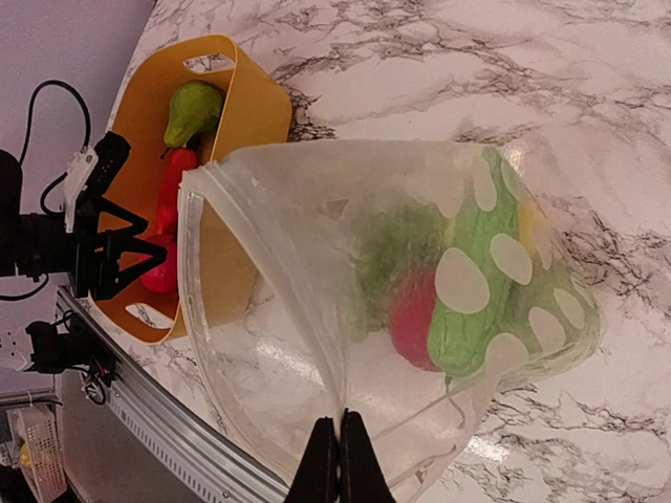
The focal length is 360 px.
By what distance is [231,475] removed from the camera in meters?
0.396

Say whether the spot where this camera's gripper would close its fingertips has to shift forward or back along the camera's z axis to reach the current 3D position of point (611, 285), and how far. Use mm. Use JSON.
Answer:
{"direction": "forward", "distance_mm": 137}

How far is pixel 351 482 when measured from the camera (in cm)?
6.2

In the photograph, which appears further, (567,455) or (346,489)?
(567,455)

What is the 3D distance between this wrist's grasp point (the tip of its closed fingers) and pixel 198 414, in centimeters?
41.2

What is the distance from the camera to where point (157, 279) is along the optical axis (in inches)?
15.10

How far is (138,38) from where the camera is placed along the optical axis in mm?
670

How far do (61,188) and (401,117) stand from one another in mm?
688

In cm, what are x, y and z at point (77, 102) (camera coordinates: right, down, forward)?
(-52.7, -30.9, 59.4)

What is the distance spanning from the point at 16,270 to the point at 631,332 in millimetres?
530

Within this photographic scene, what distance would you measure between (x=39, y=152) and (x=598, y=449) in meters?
0.959

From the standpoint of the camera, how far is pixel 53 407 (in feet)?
2.253

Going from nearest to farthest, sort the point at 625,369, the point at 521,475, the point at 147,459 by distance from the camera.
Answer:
the point at 625,369 < the point at 521,475 < the point at 147,459

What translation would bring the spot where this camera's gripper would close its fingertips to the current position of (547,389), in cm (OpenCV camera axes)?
(18.4, 6.6, 15.5)

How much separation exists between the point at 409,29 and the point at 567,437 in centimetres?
42.4

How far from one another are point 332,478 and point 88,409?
780 millimetres

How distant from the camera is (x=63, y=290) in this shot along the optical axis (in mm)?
674

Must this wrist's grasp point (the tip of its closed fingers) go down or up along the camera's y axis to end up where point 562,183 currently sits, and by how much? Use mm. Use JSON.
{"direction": "up", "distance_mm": 106}

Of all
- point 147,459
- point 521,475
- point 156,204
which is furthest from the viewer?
point 147,459

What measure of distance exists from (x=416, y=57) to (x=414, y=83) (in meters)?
0.032

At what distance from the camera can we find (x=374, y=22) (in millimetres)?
350

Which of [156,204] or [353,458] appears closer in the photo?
[353,458]

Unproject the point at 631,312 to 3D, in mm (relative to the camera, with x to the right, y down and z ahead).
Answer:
(250, 53, 220)

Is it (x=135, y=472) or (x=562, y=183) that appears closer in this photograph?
(x=562, y=183)

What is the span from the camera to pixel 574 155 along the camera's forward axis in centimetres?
25.2

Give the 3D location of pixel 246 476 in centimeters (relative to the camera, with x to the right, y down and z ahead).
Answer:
(-10.0, 28.5, 38.4)

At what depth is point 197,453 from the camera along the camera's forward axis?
42.6cm
